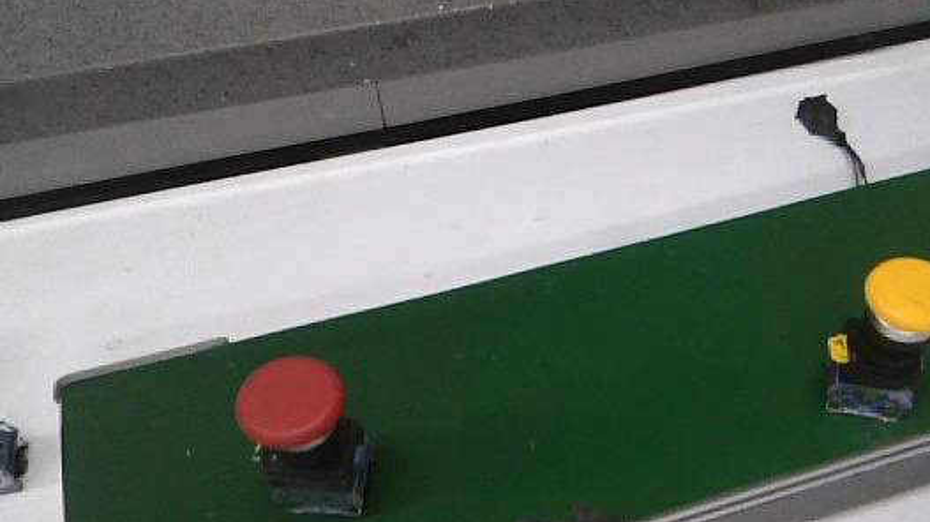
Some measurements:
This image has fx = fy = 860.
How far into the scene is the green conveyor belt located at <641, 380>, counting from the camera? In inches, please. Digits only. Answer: 15.9
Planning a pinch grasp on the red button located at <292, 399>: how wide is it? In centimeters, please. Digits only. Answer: 3.8
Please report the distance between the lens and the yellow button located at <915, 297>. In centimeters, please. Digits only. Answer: 33.6
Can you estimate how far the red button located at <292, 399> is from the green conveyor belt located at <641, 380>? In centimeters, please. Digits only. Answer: 16.2
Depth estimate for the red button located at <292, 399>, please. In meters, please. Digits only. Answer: 0.317
